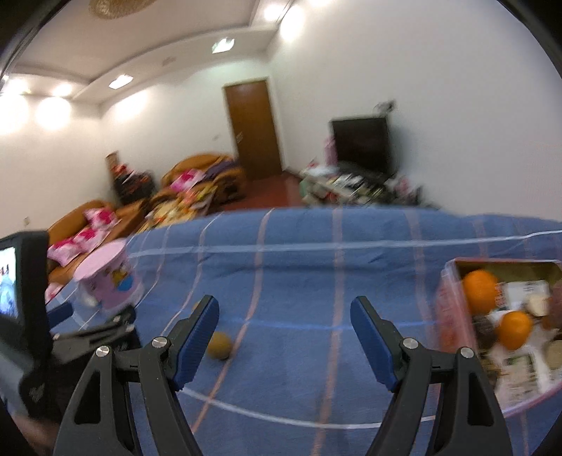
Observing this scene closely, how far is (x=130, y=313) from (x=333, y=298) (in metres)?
0.205

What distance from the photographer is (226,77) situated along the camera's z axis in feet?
10.435

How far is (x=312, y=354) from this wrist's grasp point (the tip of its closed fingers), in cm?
7.3

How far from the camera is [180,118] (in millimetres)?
3290

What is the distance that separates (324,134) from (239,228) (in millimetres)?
2452

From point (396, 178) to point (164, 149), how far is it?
3960 mm

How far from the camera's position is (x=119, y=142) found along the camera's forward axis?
3047 mm

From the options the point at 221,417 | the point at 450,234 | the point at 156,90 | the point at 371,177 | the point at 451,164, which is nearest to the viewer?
the point at 221,417

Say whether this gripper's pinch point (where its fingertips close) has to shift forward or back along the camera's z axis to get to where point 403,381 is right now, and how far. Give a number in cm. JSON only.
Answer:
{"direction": "back", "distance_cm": 7.8}

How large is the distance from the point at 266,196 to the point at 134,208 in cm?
206.9

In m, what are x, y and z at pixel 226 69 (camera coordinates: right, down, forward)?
(-1.115, -3.352, 3.100)

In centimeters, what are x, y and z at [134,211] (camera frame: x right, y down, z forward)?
(-218.8, -44.0, 260.4)

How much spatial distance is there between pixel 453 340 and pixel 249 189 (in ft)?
12.674

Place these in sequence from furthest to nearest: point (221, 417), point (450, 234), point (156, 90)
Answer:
point (156, 90) > point (450, 234) > point (221, 417)

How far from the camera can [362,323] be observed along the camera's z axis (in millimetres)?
94

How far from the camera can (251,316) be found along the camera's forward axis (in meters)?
0.214

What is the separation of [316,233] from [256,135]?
4206 mm

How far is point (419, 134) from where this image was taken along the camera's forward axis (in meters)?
1.035

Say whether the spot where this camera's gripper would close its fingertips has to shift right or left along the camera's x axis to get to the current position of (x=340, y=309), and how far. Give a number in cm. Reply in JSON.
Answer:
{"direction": "right", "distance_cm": 5.5}

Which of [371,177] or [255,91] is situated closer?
[371,177]

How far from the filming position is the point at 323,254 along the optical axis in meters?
0.228

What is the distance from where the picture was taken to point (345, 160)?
5.799 feet

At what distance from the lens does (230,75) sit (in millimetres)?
3191

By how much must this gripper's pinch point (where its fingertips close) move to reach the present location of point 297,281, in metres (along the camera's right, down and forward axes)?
(0.014, 0.006, 0.100)

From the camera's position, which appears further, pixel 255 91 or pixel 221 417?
pixel 255 91

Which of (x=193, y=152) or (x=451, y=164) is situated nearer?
(x=451, y=164)

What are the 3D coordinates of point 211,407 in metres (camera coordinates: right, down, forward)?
(-0.057, 0.132, 0.128)
